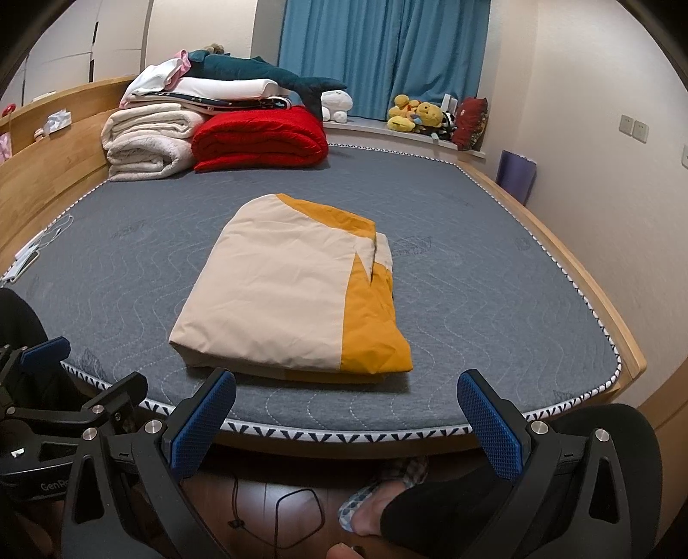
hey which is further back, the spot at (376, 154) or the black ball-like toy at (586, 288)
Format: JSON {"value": null}
camera to the spot at (470, 82) distance pls
Give it in millimetres. Format: JSON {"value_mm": 1465}
